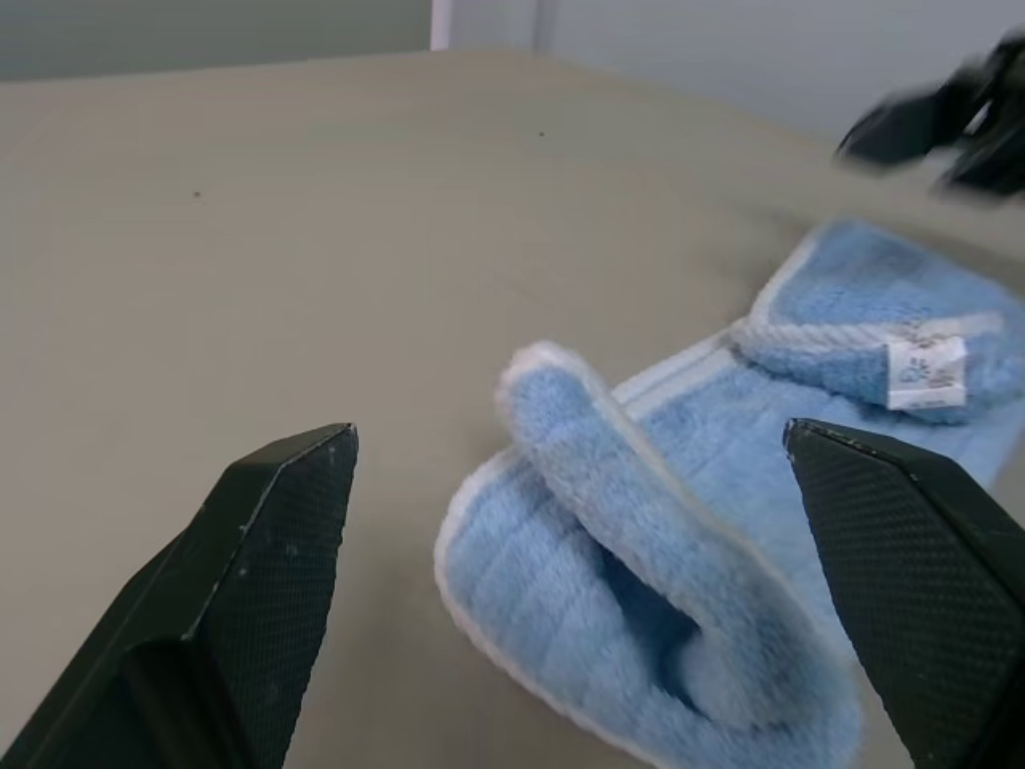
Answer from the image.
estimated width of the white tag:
1.0 inches
